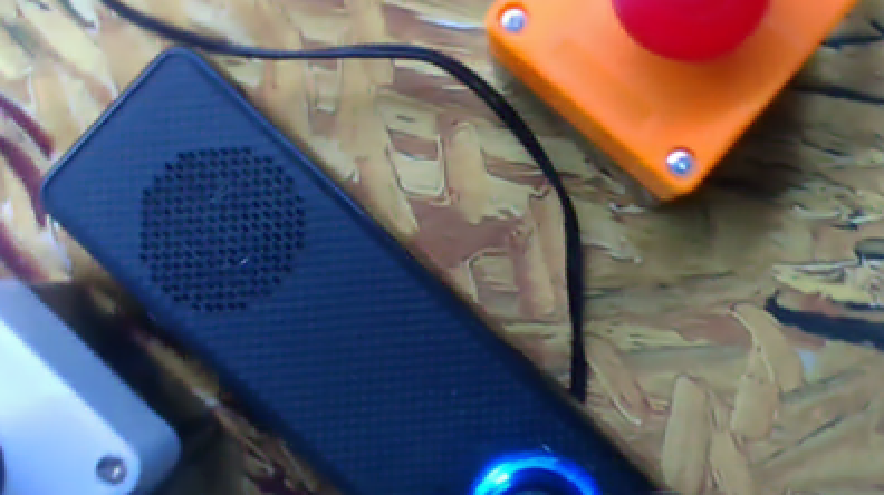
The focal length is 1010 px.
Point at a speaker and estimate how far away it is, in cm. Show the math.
Pixel: (364, 364)
Edges: (101, 119), (500, 490)
Span in pixels = sqrt((500 - 101)**2 + (490 - 119)**2) = 545 px
Real span ~ 14.6 cm
Distance from the camera = focal length * real span / span in pixels = 1010 * 14.6 / 545 = 27.1 cm
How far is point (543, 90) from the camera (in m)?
0.281
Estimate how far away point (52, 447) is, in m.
0.255
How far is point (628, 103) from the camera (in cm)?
26.5
